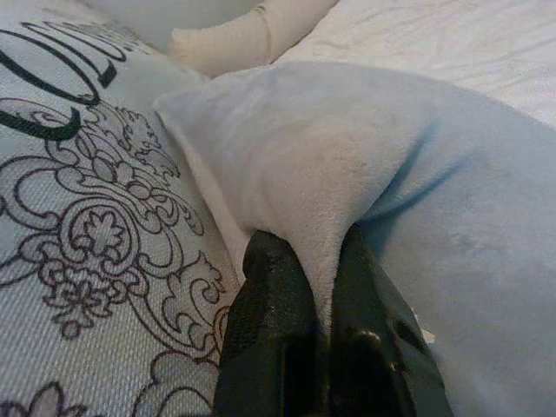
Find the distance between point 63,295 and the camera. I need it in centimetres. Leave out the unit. 8
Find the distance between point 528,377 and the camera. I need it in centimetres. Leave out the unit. 7
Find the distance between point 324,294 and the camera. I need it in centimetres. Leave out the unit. 7
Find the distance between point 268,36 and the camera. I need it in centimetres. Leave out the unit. 88
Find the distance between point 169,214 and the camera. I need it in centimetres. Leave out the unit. 13
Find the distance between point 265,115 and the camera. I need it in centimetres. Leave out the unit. 14
